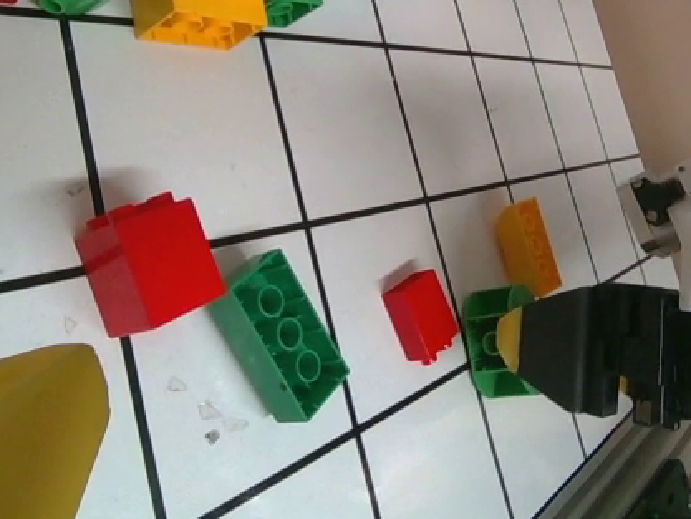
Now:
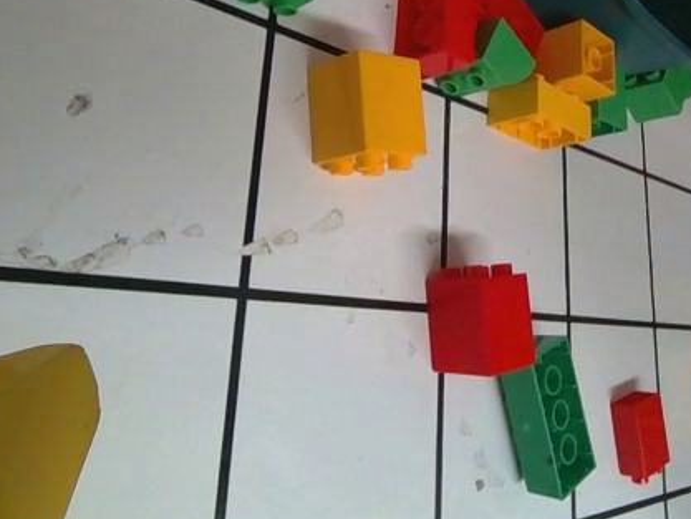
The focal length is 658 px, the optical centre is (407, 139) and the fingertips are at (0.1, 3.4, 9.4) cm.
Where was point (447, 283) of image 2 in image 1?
[94, 236]
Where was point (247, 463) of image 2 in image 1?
out of view
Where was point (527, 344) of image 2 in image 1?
[211, 274]
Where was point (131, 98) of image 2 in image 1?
out of view
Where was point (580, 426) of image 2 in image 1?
[319, 337]
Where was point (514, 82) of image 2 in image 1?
out of view
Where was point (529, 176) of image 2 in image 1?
[215, 83]
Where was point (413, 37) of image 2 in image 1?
out of view
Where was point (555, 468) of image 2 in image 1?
[291, 392]
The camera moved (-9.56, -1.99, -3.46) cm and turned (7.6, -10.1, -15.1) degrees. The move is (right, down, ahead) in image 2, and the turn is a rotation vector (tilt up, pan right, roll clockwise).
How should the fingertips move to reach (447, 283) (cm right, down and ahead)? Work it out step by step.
In image 1: (94, 236)
Lens distortion: small
Corrected for the turn = (94, 236) rotated by (-7.6, 10.1, 15.1) degrees = (196, 250)
Disparity in x = 196 - 447 = -251 px
Pixels from centre = 196 - 407 = -211 px
Depth = (focal length · move right - pixels from centre · move ahead) / disparity = (658 · (-9.56) - (-211) · (-3.46)) / (-251) = (-6290.48 - 730.06) / (-251) = -7020.54 / (-251) = 28.0 cm
Right of the camera = (x - centre x) · depth / focal length = (447 - 407) · 28.0 / 658 = 1.7 cm
Down from the camera = (y - centre y) · depth / focal length = (283 - 139) · 28.0 / 658 = 6.1 cm
From the fingertips = (right, down, depth) - fingertips = (1.7, 6.1, 28.0) - (0.1, 3.4, 9.4) = (1.6, 2.7, 18.6) cm
Between the fingers? no
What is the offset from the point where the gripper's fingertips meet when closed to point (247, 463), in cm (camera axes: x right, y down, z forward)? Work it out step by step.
In image 1: out of view, so can't triangulate
Depth by eye ≈ 21.4 cm
Right of the camera = (x - centre x) · depth / focal length = (247 - 407) · 21.4 / 658 = -5.2 cm
Down from the camera = (y - centre y) · depth / focal length = (463 - 139) · 21.4 / 658 = 10.5 cm
From the fingertips = (right, down, depth) - fingertips = (-5.2, 10.5, 21.4) - (0.1, 3.4, 9.4) = (-5.3, 7.1, 12.0) cm
Between the fingers? no
